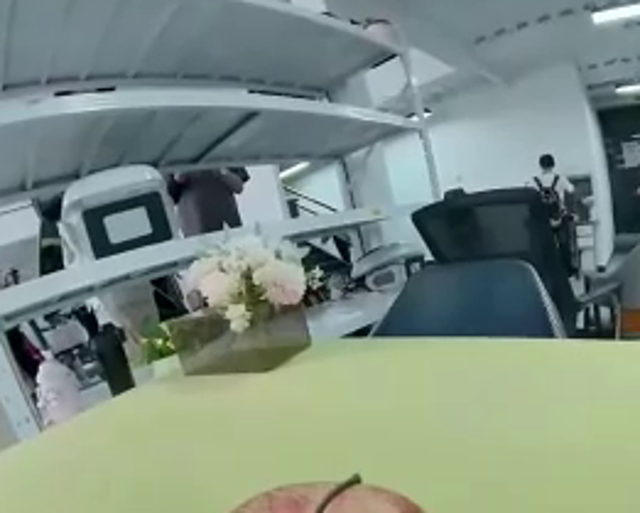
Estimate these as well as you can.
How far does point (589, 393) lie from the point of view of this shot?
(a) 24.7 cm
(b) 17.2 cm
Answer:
(a) 24.7 cm
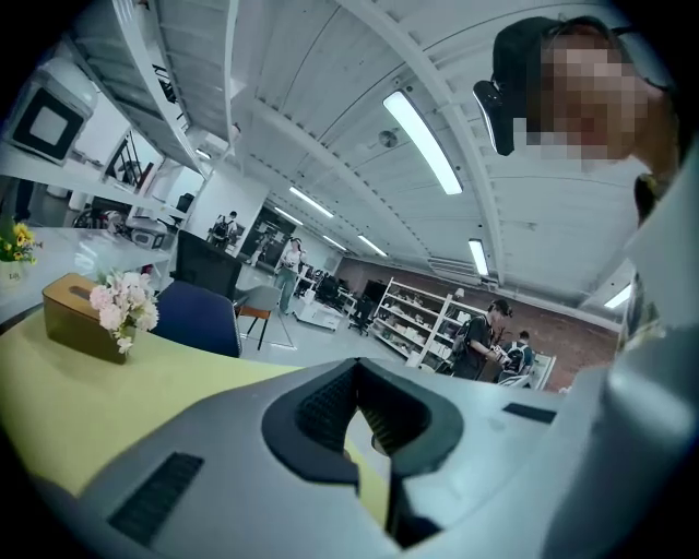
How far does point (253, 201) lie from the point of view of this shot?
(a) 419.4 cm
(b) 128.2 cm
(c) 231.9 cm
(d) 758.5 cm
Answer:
(a) 419.4 cm
